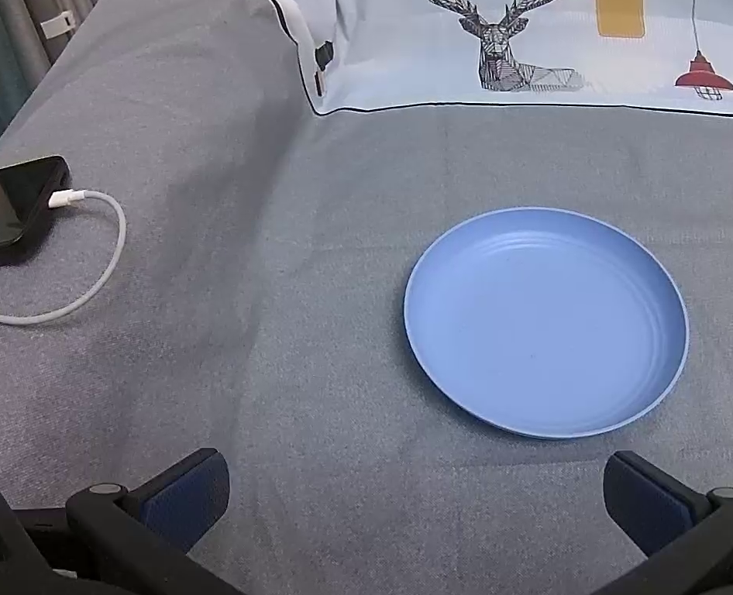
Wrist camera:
sensor-to-pixel [269, 383] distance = 0.394 m
farther of pixel [707, 56] and pixel [18, 468] = Pixel [707, 56]
depth reading for pixel [607, 139] = 0.536 m
camera range to pixel [538, 431] = 0.339 m
